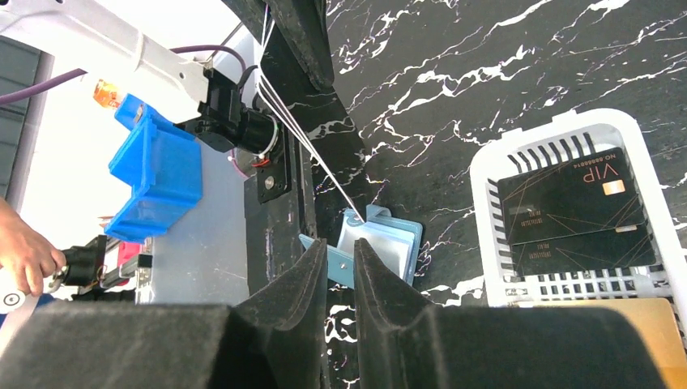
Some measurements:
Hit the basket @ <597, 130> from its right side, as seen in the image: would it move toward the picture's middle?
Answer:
yes
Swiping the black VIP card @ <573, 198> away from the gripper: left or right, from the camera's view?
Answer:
right
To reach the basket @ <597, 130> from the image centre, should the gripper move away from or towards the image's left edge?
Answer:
away from
